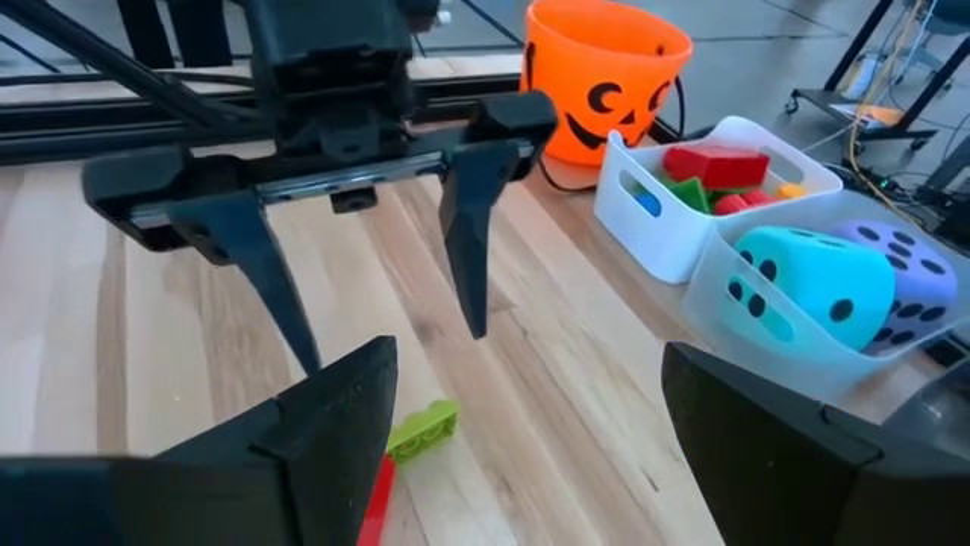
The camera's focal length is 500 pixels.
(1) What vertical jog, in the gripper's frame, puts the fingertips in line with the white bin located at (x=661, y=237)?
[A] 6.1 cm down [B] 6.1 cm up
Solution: [A]
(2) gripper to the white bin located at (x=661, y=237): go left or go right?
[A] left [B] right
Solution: [B]
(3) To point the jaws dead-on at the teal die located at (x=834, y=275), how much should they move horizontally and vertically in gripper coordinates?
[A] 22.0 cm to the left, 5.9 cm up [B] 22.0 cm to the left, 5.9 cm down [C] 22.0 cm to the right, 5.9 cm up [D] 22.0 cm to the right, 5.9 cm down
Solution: [D]
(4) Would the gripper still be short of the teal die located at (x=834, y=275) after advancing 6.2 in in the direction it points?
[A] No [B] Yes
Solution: [B]
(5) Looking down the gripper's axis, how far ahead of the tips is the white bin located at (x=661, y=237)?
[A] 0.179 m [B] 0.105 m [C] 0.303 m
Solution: [C]
